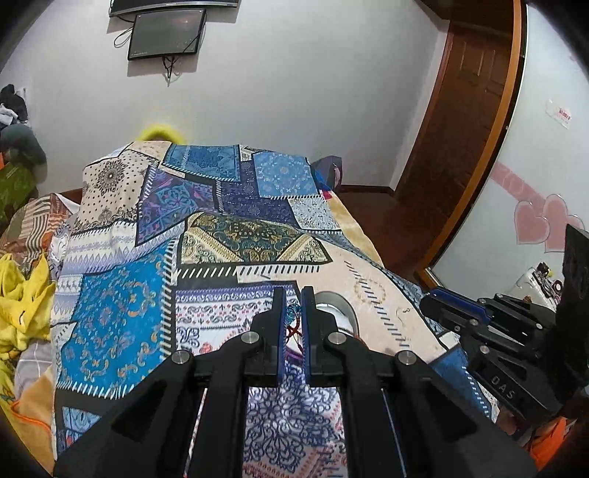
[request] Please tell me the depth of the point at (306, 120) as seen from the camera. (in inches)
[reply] It's 54.8 in away.
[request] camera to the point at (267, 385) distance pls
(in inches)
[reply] 2.7 in, roughly.
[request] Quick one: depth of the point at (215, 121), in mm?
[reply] It's 1170 mm away.
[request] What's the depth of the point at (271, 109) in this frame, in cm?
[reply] The point at (271, 109) sits about 125.0 cm away.
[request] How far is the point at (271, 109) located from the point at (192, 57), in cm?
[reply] Straight line: 60.2 cm.
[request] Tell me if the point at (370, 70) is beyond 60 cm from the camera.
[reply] yes
